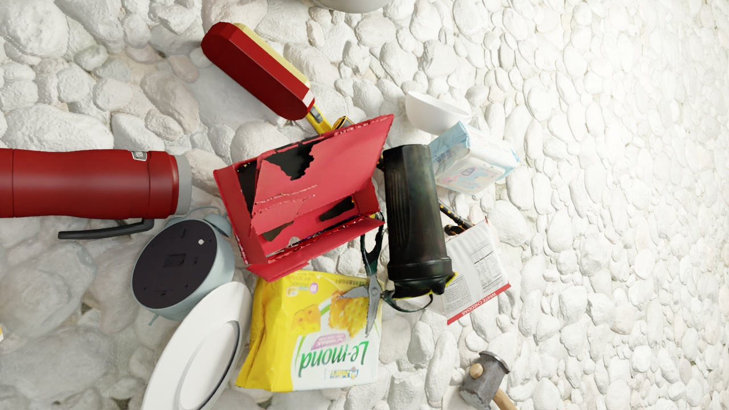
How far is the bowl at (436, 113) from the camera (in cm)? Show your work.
Edge pixels: (406, 95), (467, 120)
Physical size across the view ≈ 11.4 cm
Size in the image = √((467 - 406)² + (120 - 95)²) = 66 px
Focal length ≈ 520 px
Depth = focal length × physical size / size in the image = 520 × 11.4 / 66 = 89.8 cm
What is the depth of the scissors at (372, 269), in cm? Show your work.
Edge pixels: (383, 224), (365, 335)
Physical size across the view ≈ 17.2 cm
Size in the image = √((383 - 365)² + (335 - 224)²) = 112 px
Depth = focal length × physical size / size in the image = 520 × 17.2 / 112 = 79.9 cm
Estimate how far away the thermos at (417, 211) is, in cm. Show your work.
Edge pixels: (397, 146), (424, 294)
Physical size across the view ≈ 22.3 cm
Size in the image = √((424 - 397)² + (294 - 146)²) = 150 px
Depth = focal length × physical size / size in the image = 520 × 22.3 / 150 = 77.3 cm
